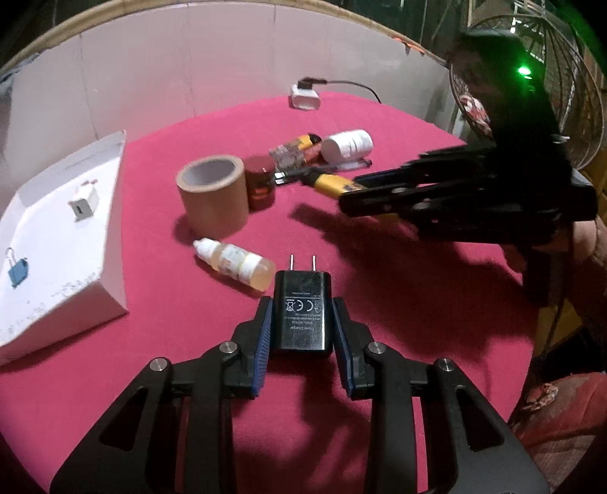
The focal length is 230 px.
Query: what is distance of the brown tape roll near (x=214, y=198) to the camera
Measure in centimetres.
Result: 14.8 centimetres
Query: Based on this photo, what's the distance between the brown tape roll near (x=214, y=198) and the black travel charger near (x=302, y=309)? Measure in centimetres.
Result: 9.5 centimetres
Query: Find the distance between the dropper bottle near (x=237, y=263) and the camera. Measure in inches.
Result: 5.5 inches
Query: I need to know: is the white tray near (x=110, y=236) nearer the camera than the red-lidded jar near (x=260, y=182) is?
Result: yes
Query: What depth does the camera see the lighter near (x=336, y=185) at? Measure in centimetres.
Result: 16.7 centimetres
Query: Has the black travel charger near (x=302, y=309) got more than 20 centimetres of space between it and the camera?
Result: no
